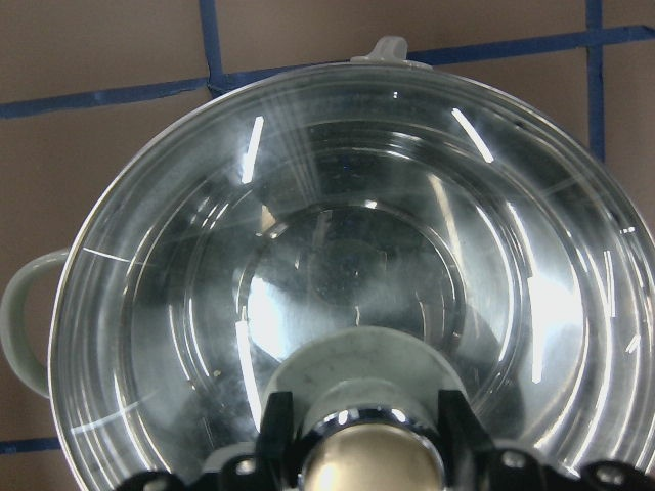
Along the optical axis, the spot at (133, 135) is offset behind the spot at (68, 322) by 0.13 m.
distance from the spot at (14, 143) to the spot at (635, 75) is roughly 0.40 m
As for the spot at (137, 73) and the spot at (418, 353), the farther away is the spot at (137, 73).
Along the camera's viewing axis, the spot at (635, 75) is 0.30 m out.
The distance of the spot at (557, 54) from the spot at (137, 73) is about 0.26 m.
